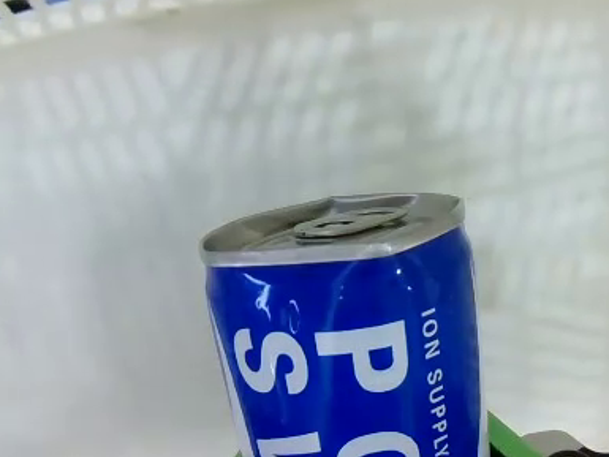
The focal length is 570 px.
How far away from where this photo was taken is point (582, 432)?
0.759 ft

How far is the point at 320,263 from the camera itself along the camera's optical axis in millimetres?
87

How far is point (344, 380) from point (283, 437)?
0.016 metres

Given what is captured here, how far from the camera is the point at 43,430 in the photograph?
0.734 feet

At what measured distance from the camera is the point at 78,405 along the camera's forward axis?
22.2 cm

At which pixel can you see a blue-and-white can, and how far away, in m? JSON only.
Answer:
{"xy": [355, 389], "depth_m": 0.089}

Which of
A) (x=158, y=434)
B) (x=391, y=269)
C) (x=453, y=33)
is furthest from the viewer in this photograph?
(x=158, y=434)

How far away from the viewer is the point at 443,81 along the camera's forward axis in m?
0.202

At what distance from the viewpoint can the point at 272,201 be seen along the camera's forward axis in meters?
0.208

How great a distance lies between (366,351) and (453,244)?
23 millimetres

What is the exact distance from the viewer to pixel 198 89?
0.199 m

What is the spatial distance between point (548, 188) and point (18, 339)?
0.223 metres

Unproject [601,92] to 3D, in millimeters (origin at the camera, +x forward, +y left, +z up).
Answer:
(203, -117, 55)

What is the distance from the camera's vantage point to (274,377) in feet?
0.302

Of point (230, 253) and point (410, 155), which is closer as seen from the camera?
point (230, 253)

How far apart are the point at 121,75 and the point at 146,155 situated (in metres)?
0.031

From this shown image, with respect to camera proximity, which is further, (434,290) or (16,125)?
(16,125)

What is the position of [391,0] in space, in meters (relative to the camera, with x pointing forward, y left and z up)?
(0.194, -0.030, 0.082)
